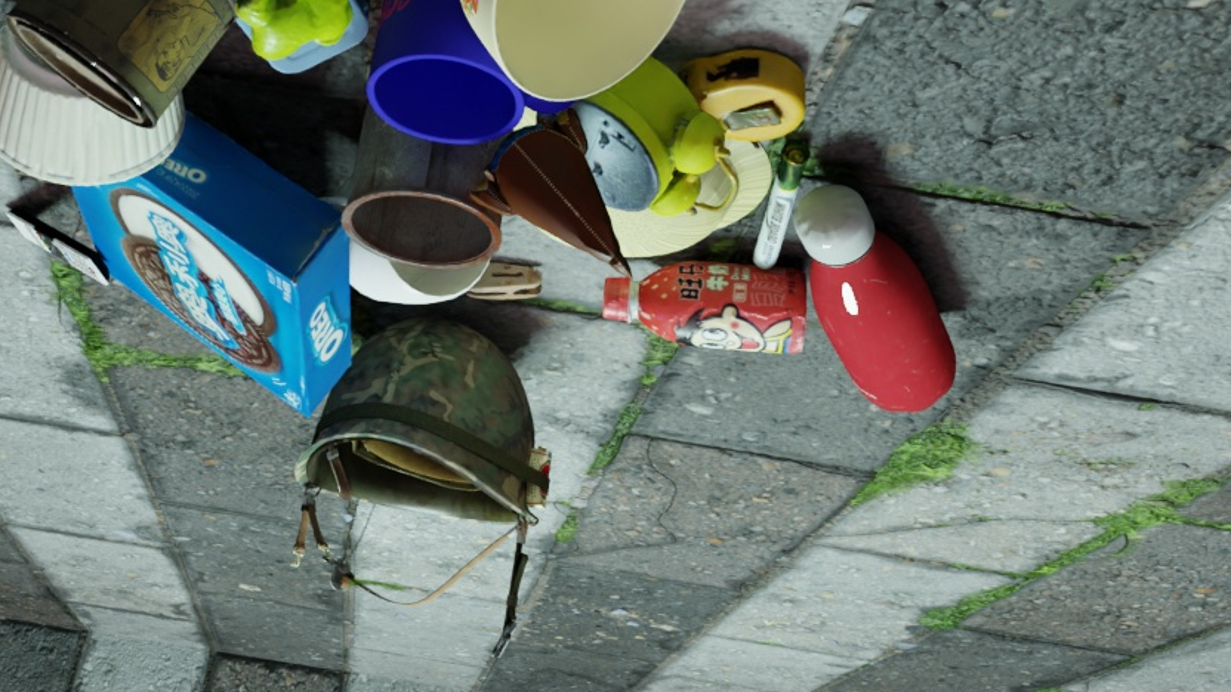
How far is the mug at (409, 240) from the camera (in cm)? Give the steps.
Edge pixels: (349, 246), (499, 246)
Real size ~ 9.5 cm
Size in the image = 499 - 349 = 150 px
Focal length ~ 1360 px
Depth = focal length * real size / size in the image = 1360 * 9.5 / 150 = 86.1 cm
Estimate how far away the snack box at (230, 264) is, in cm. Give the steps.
Edge pixels: (76, 187), (341, 377)
Real size ~ 21.3 cm
Size in the image = sqrt((341 - 76)**2 + (377 - 187)**2) = 326 px
Depth = focal length * real size / size in the image = 1360 * 21.3 / 326 = 88.9 cm
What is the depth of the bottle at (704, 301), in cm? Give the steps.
Edge pixels: (603, 294), (807, 311)
Real size ~ 14.3 cm
Size in the image = sqrt((807 - 603)**2 + (311 - 294)**2) = 205 px
Depth = focal length * real size / size in the image = 1360 * 14.3 / 205 = 94.9 cm
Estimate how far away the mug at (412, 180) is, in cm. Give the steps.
Edge pixels: (342, 216), (500, 216)
Real size ~ 9.2 cm
Size in the image = 500 - 342 = 158 px
Depth = focal length * real size / size in the image = 1360 * 9.2 / 158 = 79.2 cm
